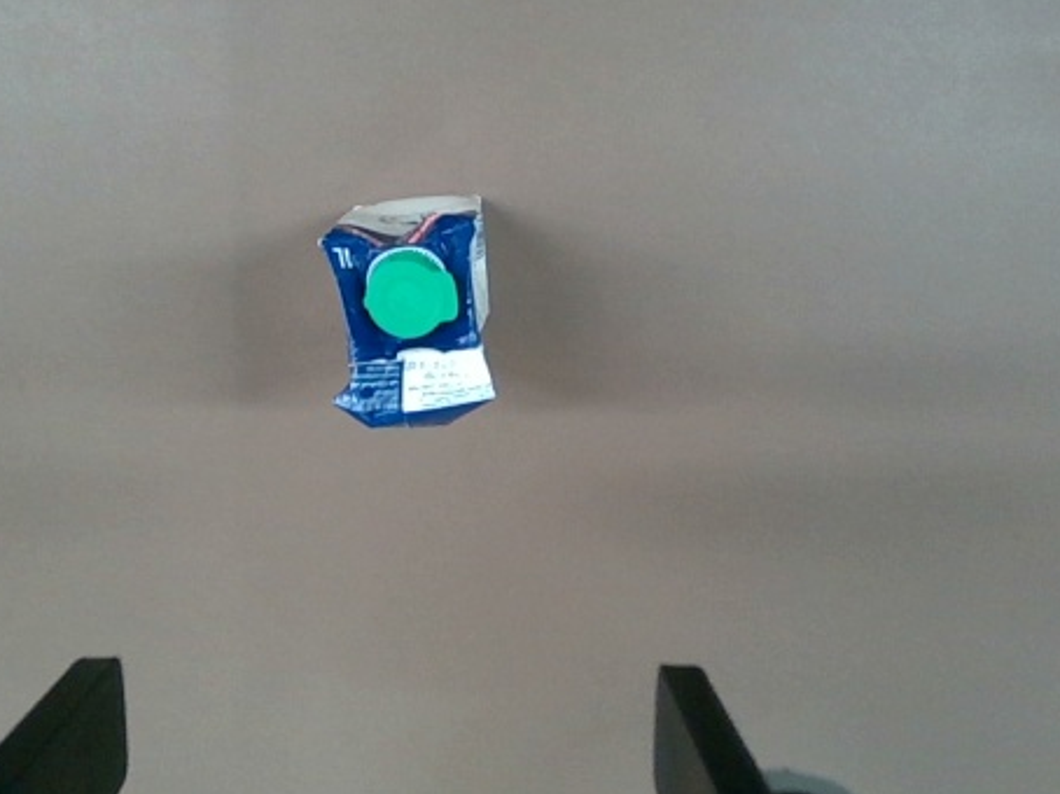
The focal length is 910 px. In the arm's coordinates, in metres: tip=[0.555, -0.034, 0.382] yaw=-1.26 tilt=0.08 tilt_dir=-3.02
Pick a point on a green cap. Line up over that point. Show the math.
Green cap: at (409, 283)
Spot straight below the gripper: (433, 420)
Gap right in the image ≈ -0.008 m
Gap up in the image ≈ 0.053 m
Image right, in the arm's axes = (cos(yaw), sin(yaw)) = (cos(-1.26), sin(-1.26)) = (0.306, -0.952)
Image up, in the arm's axes = (-sin(yaw), cos(yaw)) = (0.952, 0.306)
Move = gap right × image right + gap up × image up = -0.008 × (0.306, -0.952) + 0.053 × (0.952, 0.306) = (0.048, 0.024) m
Target = tip + move = (0.555, -0.034) + (0.048, 0.024) = (0.603, -0.010) m
Distance to move = √(0.048² + 0.024²) = 0.054 m
Lined up before moving (within 0.02 m)? 0.054 ≥ 0.02, so no
